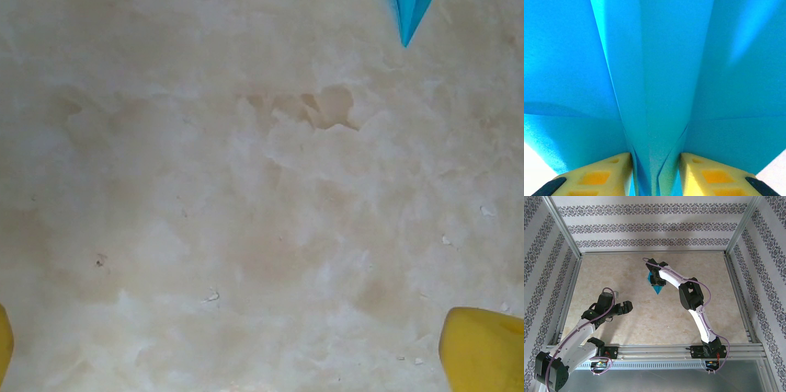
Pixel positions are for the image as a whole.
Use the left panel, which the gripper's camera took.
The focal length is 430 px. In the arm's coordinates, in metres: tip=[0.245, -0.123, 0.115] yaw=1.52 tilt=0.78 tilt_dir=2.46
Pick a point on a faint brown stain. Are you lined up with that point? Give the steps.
Faint brown stain: pixel (311, 107)
Where the gripper would land if lowered vertically: (101, 281)
Gap right in the image ≈ 0.114 m
Gap up in the image ≈ 0.093 m
Image right, in the arm's axes = (cos(yaw), sin(yaw)) = (cos(1.52), sin(1.52)) = (0.051, 0.999)
Image up, in the arm's axes = (-sin(yaw), cos(yaw)) = (-0.999, 0.051)
Move = gap right × image right + gap up × image up = 0.114 × (0.051, 0.999) + 0.093 × (-0.999, 0.051) = (-0.087, 0.119) m
Goal = tip + move = (0.245, -0.123) + (-0.087, 0.119) = (0.158, -0.004) m
Distance to move = √((-0.087)² + 0.119²) = 0.147 m
Lined up (within 0.02 m)? 0.147 ≥ 0.02, so no
